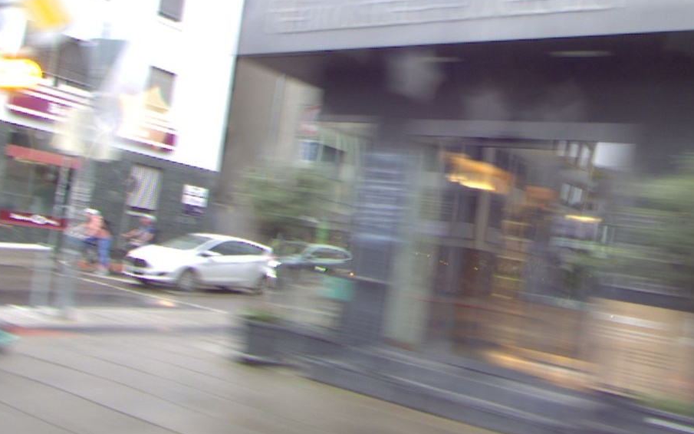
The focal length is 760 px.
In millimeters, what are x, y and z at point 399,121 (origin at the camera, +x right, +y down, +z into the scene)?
(613, -1040, 8687)

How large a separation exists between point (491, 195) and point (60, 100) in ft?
60.8

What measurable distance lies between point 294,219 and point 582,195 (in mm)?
8529

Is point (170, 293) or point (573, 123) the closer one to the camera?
point (573, 123)

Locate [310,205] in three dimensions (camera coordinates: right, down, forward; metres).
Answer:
(-0.36, -0.12, 8.40)

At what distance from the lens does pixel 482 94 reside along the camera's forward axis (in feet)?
26.1

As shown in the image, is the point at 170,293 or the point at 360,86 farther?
the point at 170,293

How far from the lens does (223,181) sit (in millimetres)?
34877

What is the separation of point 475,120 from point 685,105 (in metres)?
2.27

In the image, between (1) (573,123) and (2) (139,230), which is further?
(2) (139,230)

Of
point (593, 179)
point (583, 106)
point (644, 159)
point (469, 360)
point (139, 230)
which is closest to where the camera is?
point (644, 159)

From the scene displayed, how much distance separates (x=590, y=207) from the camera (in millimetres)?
15265

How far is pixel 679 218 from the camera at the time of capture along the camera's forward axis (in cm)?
544

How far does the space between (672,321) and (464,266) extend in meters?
5.10

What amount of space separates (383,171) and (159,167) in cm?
2149

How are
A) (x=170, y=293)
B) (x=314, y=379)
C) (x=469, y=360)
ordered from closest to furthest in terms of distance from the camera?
(x=314, y=379)
(x=469, y=360)
(x=170, y=293)

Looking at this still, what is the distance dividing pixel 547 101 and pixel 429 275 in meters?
3.71

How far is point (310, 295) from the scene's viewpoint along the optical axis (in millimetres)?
9642

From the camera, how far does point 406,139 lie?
8.59 metres

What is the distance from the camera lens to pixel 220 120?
101 feet

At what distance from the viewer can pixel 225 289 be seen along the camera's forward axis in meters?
22.2

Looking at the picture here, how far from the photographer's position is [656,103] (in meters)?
6.56

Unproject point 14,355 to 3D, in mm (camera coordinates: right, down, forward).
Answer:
(-3134, 1300, 7918)
